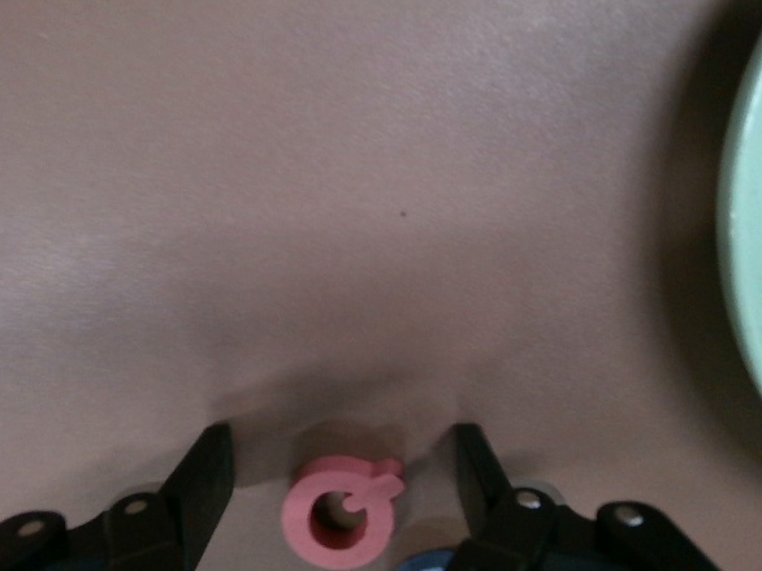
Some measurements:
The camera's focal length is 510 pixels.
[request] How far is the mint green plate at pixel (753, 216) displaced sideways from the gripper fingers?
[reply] 0.103 metres to the right
